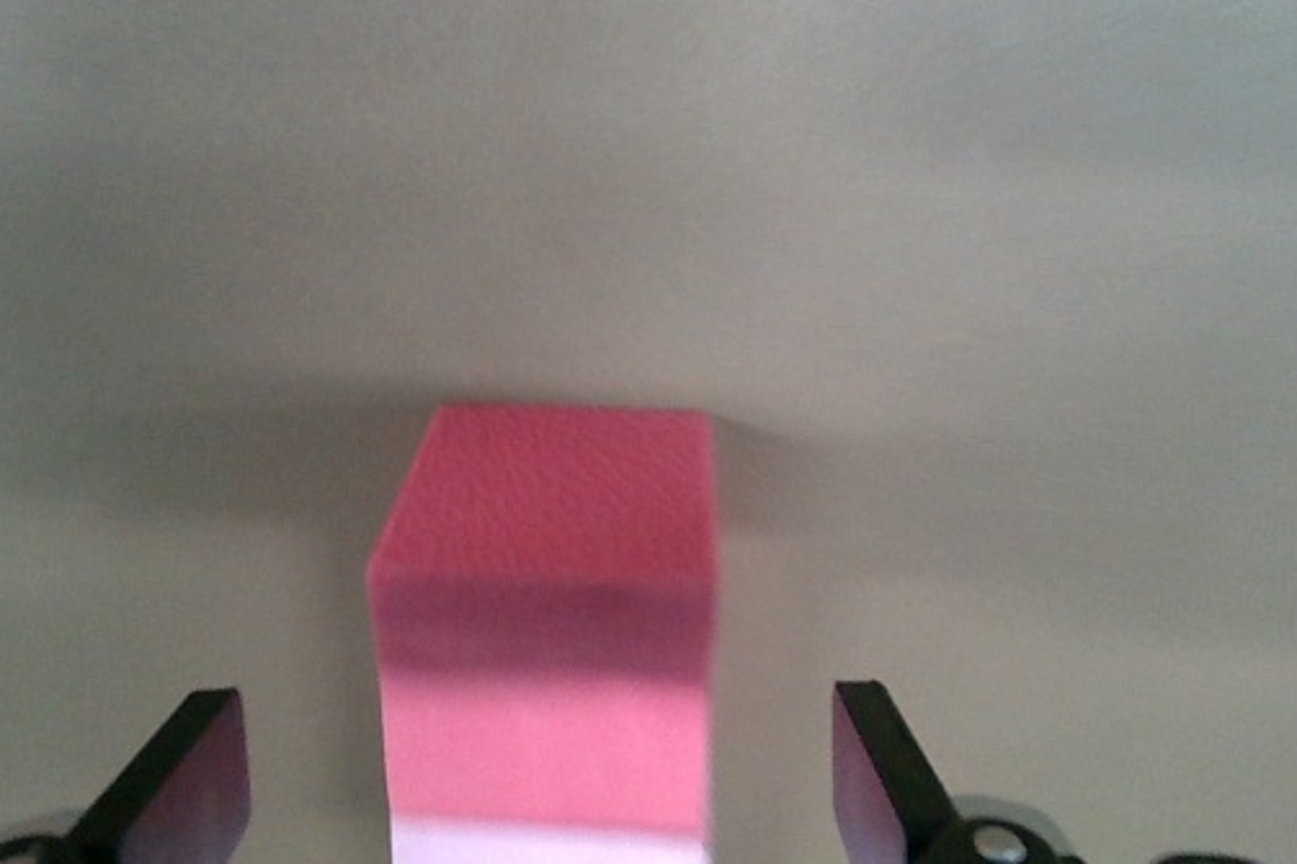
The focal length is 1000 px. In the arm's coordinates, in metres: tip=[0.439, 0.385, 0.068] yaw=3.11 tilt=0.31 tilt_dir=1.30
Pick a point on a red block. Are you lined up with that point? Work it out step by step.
Red block: at (545, 540)
Where the gripper would land: (544, 697)
Offset right in the image ≈ -0.001 m
Offset up in the image ≈ 0.023 m
Image right, in the arm's axes = (cos(yaw), sin(yaw)) = (cos(3.11), sin(3.11)) = (-1.000, 0.032)
Image up, in the arm's axes = (-sin(yaw), cos(yaw)) = (-0.032, -1.000)
Move = offset right * image right + offset up * image up = -0.001 * (-1.000, 0.032) + 0.023 * (-0.032, -1.000) = (0.000, -0.023) m
Target = tip + move = (0.439, 0.385) + (0.000, -0.023) = (0.439, 0.362) m
Length of the move = sqrt(0.000^2 + (-0.023)^2) = 0.023 m
Lined up (within 0.02 m)? 0.023 >= 0.02, so no
